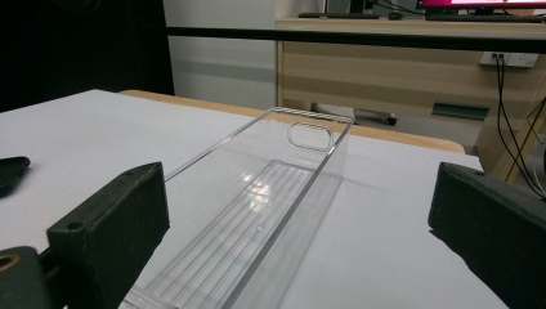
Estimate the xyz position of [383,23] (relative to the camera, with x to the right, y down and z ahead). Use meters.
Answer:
(0.502, -0.591, 1.248)

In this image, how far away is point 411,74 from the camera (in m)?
1.29

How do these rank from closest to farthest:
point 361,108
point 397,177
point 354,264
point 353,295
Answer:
point 353,295
point 354,264
point 397,177
point 361,108

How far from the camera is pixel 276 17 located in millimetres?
1432

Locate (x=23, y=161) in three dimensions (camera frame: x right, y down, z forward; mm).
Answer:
(-309, 8, 345)

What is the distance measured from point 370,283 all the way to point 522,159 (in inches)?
57.56

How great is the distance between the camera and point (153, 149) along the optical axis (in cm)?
40.2

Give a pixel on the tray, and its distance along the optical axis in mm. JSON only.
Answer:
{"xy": [271, 193], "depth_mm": 306}

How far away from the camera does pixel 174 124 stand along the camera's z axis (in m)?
0.49

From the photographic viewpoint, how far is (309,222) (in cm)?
21.6

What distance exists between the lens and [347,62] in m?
1.39

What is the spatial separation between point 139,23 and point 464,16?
161.2cm

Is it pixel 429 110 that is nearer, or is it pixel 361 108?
pixel 429 110

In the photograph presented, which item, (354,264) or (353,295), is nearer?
(353,295)

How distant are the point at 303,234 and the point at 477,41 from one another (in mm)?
1002

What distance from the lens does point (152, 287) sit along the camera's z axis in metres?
0.20

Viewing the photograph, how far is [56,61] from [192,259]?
4.967 ft

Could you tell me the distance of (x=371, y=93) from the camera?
141.0cm
